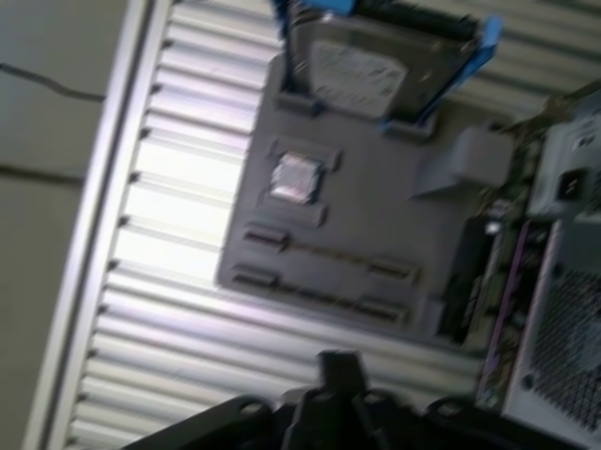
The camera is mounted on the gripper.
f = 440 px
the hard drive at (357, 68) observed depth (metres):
0.271
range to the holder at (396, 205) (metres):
0.367
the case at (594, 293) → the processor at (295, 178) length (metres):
0.224
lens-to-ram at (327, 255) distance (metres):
0.365
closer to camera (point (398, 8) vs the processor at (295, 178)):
point (398, 8)
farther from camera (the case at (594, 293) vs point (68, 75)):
point (68, 75)
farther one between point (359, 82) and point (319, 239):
point (319, 239)
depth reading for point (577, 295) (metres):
0.275
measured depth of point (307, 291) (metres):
0.367
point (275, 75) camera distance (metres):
0.370
